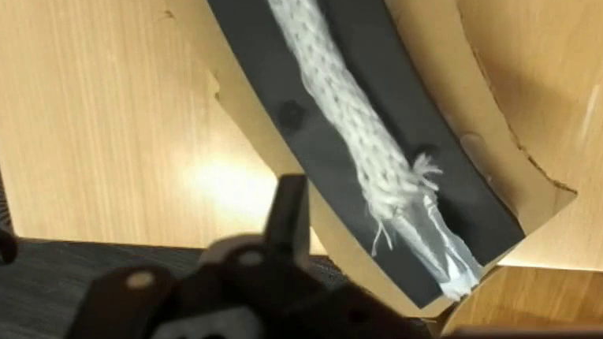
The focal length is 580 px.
### Out of the black tray seen at (364, 39) and the point at (141, 227), which is closer in? Reply in plain English.
When the black tray seen at (364, 39) and the point at (141, 227) are compared by distance to the camera, the closer is the black tray seen at (364, 39).

### Tell me how far into the scene the point at (587, 257) sits, measured from the camera. Reply in plain English.
The point at (587, 257) sits 346 millimetres from the camera.

### For the point at (15, 270) and the point at (85, 35), which is farther from the camera? Reply in plain English.
Of the two, the point at (15, 270) and the point at (85, 35), the farther is the point at (15, 270).

### Of the two, the point at (468, 117) and the point at (475, 39), which is closest to the camera? Reply in plain English.
Measured from the camera, the closer of the point at (468, 117) and the point at (475, 39) is the point at (468, 117).

### Depth estimate for the point at (538, 185), please. Reply in plain English.
From the lens, the point at (538, 185) is about 269 millimetres away.

